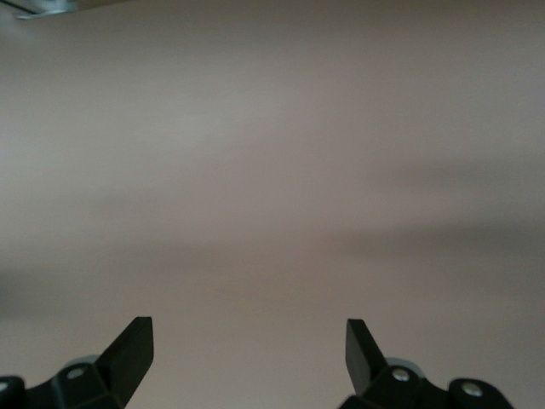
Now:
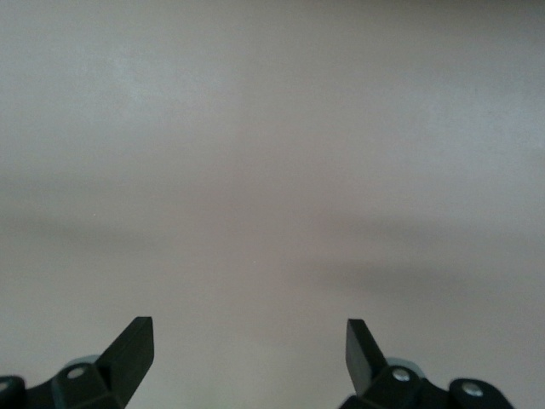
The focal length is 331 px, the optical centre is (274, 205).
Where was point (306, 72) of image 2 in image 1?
[452, 120]
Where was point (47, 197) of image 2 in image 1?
[174, 309]
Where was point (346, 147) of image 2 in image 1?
[523, 203]
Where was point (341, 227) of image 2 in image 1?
[530, 302]
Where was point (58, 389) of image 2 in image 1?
on the gripper
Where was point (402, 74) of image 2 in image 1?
out of view
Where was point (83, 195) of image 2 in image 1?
[209, 303]
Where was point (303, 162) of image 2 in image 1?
[465, 230]
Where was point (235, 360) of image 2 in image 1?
out of view
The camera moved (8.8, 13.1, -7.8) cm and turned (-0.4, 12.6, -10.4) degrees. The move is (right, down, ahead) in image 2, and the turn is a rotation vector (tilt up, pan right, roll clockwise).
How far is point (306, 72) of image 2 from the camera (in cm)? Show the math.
Match in image 1: (452, 120)
Lens distortion: small
Corrected for the turn = (452, 120) rotated by (0.4, -12.6, 10.4) degrees = (378, 150)
Parallax in y = 150 − 72 = 78 px
Pixels from centre = 150 − 205 = -55 px
Depth = (focal length × move down − pixels from centre × move ahead) ÷ parallax = (331 × 13.1 − (-55) × (-7.8)) ÷ 78 = (4336.1 − 429) ÷ 78 = 3907.1 ÷ 78 = 50.1 cm
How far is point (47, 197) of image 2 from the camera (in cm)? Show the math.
Match in image 1: (174, 309)
Lens distortion: small
Corrected for the turn = (174, 309) rotated by (0.4, -12.6, 10.4) degrees = (68, 288)
Parallax in y = 288 − 197 = 91 px
Pixels from centre = 288 − 205 = 83 px
Depth = (focal length × move down − pixels from centre × move ahead) ÷ parallax = (331 × 13.1 − 83 × (-7.8)) ÷ 91 = (4336.1 − (-647.4)) ÷ 91 = 4983.5 ÷ 91 = 54.8 cm
